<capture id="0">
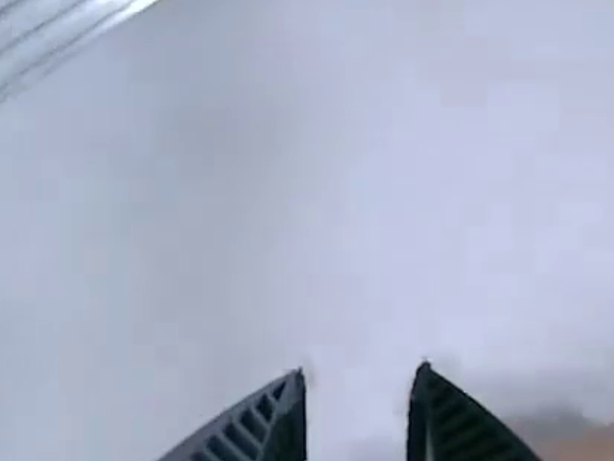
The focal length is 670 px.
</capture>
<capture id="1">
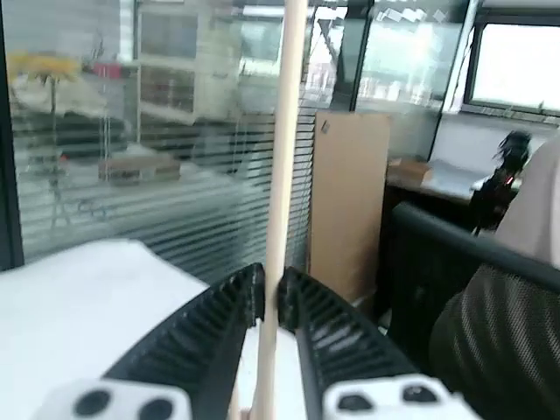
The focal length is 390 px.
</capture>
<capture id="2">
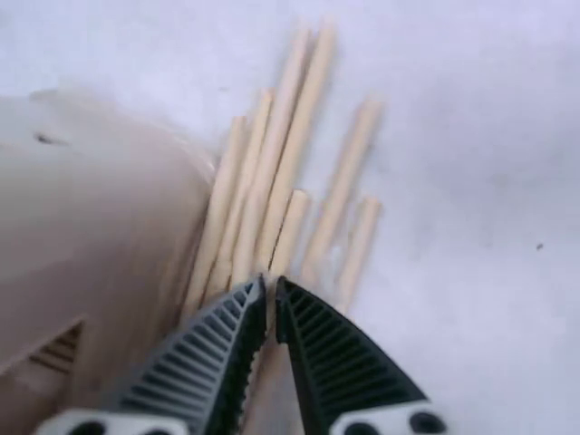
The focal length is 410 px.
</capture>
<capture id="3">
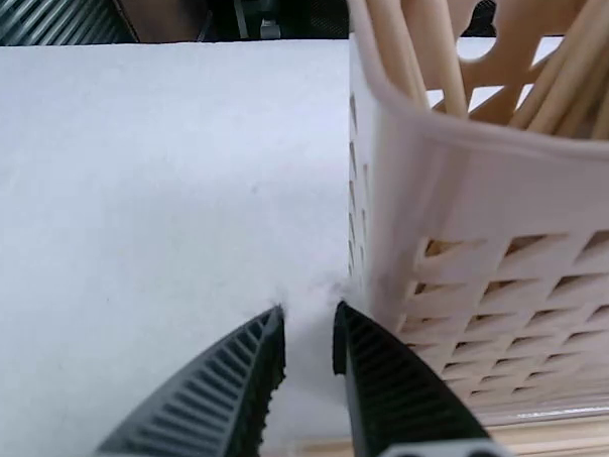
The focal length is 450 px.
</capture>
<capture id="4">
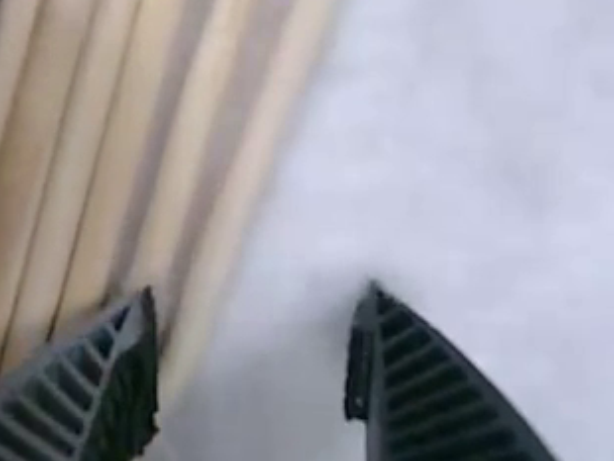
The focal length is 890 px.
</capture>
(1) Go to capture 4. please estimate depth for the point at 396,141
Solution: I'd say 0.123 m.
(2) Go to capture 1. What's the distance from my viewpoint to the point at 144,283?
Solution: Roughly 0.579 m.
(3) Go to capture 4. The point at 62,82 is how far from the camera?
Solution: I'd estimate 0.113 m.
